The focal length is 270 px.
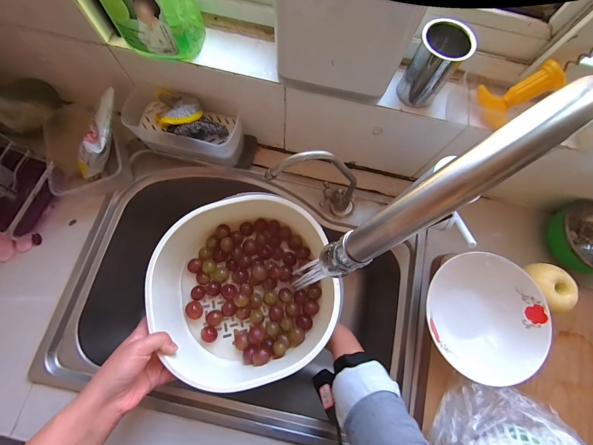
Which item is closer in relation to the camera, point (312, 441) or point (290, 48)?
point (290, 48)

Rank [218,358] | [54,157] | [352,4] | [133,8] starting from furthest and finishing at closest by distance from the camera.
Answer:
[54,157] → [218,358] → [133,8] → [352,4]

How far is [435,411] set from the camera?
15.25 inches

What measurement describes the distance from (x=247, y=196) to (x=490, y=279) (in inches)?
15.34

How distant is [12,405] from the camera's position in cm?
42.5

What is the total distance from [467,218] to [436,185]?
725 mm

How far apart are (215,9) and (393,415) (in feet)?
1.823

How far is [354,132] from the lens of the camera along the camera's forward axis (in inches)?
16.82

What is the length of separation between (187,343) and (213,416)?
158 millimetres

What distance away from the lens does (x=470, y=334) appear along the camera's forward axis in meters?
0.399

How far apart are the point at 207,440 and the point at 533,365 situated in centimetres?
49.0

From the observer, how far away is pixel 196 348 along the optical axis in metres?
0.391

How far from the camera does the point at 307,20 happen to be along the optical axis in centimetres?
27.3

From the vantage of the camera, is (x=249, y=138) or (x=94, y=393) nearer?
(x=94, y=393)

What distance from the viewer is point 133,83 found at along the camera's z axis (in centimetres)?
41.7

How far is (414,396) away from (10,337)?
67.3 cm

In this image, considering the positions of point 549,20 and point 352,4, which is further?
point 549,20

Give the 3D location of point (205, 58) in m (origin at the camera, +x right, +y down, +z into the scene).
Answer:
(-0.123, -0.224, 0.365)

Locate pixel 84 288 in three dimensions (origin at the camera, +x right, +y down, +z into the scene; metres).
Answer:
(-0.351, 0.109, 0.444)

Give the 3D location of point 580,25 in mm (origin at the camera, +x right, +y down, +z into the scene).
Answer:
(305, -212, 288)

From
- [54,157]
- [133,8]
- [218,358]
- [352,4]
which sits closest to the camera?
[352,4]

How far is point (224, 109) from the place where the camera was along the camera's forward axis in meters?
0.449

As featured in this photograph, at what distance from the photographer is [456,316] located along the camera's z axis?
1.331 ft
